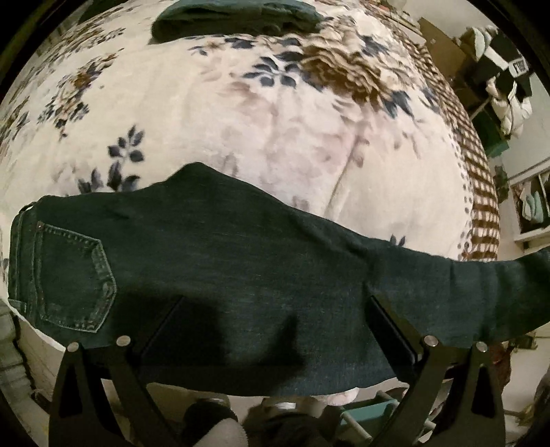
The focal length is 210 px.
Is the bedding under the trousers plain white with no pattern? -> No, it has a floral pattern.
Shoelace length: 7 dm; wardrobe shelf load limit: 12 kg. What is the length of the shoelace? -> 7 dm
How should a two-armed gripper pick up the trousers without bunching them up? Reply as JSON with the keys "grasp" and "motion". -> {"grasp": "pinch the waistband at two separate points", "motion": "lift slowly and let the legs hang straight before moving"}
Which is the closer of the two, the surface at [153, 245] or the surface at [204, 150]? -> the surface at [153, 245]
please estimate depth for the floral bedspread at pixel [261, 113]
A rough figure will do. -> 21cm
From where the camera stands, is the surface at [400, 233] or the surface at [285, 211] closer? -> the surface at [285, 211]
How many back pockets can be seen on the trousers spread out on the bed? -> One back pocket can be seen on the trousers.
